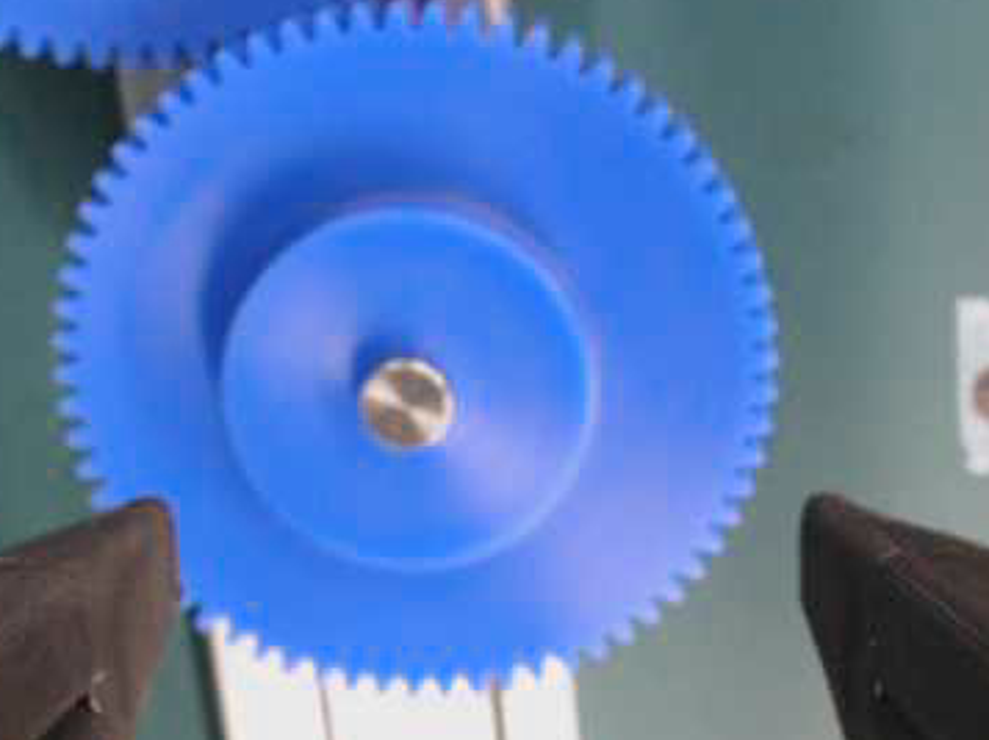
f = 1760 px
How much jaw opening does the small blue plastic toothed gear at x=452, y=220 require, in centimetres?
10.0 cm
